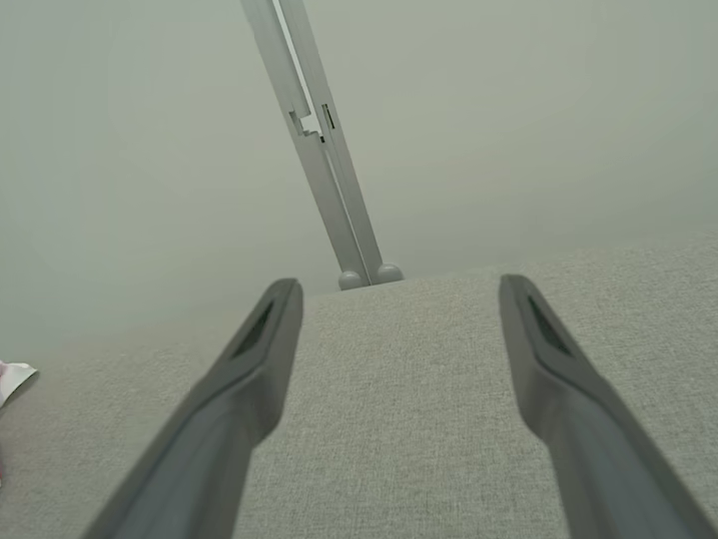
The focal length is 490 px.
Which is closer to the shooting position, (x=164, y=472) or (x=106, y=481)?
(x=164, y=472)

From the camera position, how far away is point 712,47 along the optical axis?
1.816 feet

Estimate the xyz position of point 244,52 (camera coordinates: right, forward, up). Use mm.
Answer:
(-156, 673, 298)

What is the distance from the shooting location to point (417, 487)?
0.841 ft

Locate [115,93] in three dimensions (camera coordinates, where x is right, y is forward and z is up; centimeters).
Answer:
(-36.1, 73.7, 26.2)

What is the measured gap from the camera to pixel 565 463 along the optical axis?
0.243ft

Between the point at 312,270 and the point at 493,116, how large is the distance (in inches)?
14.63

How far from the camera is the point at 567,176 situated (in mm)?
665

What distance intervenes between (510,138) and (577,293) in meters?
0.35

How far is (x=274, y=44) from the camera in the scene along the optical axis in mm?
660

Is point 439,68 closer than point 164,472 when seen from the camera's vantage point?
No

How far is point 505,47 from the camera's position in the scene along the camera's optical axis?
602 mm

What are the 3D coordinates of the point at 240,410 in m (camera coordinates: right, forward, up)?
(-0.019, 0.082, -0.023)

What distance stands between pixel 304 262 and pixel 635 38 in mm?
560

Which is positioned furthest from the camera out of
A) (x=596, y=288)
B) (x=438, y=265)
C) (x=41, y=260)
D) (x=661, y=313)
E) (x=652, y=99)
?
(x=41, y=260)

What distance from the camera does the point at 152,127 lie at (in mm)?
754

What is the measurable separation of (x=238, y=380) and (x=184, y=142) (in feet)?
2.44

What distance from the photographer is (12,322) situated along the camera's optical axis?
101.3 cm

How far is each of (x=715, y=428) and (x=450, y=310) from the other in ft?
0.65

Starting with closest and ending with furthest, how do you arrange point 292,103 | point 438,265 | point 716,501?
point 716,501
point 292,103
point 438,265

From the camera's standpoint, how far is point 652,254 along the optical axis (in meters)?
0.38

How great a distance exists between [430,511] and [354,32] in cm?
57.7

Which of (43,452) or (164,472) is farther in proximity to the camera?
(43,452)
